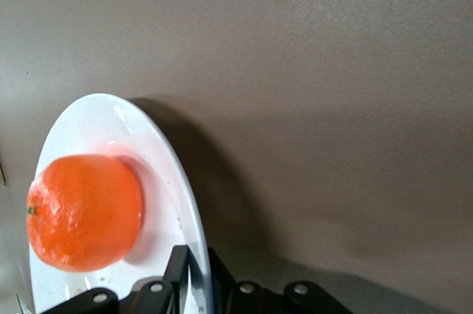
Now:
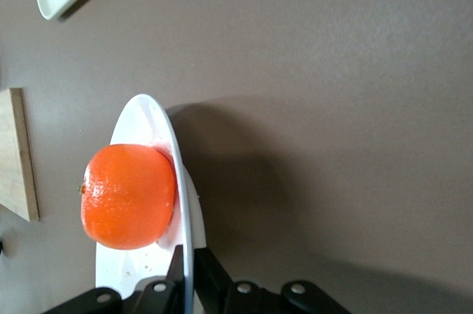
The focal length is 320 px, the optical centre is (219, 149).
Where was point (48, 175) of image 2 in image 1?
[5, 133]
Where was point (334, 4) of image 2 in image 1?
out of view
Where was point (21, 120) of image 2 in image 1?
out of view
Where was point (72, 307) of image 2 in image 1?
on the gripper
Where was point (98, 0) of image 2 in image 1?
out of view
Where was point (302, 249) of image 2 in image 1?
[268, 173]
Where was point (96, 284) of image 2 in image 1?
hidden
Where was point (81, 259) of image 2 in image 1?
hidden
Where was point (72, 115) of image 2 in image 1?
[16, 56]
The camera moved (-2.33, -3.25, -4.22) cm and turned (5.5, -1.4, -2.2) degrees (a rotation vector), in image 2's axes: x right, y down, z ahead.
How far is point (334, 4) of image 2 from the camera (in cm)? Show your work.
Match in image 1: out of view, so can't triangulate
Depth by eye ≈ 15.3 cm
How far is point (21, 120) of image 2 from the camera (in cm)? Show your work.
Match in image 1: out of view, so can't triangulate
Depth by eye ≈ 54.8 cm
